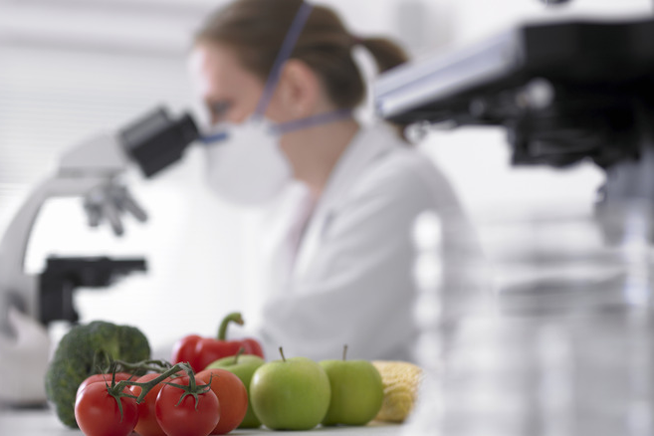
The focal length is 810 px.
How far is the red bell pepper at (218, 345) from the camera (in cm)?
90.7
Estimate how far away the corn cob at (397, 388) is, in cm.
85.6
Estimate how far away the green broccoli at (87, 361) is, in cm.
85.0
